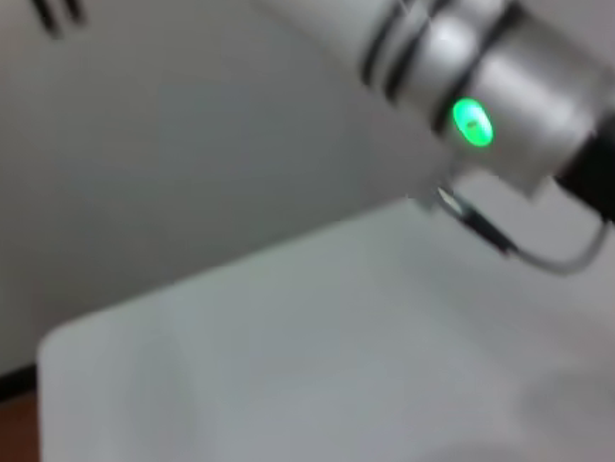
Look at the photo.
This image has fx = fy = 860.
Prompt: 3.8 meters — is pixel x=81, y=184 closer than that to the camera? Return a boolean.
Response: true

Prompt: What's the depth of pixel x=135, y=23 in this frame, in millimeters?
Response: Estimated at 1447 millimeters.

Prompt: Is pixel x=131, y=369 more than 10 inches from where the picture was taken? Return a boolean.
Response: true

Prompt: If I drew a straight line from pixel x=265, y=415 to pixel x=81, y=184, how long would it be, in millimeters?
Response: 1070 millimeters

